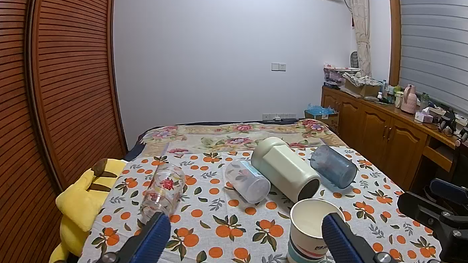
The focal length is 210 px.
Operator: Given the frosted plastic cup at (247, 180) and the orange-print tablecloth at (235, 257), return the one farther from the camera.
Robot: the frosted plastic cup
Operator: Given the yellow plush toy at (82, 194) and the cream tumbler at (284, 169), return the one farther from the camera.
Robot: the yellow plush toy
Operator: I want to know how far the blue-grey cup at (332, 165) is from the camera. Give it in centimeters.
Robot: 41.8 cm
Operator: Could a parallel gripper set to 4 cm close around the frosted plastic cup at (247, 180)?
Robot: no
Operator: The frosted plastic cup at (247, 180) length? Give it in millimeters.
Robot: 94 mm
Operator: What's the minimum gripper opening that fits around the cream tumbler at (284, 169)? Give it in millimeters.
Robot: 75 mm
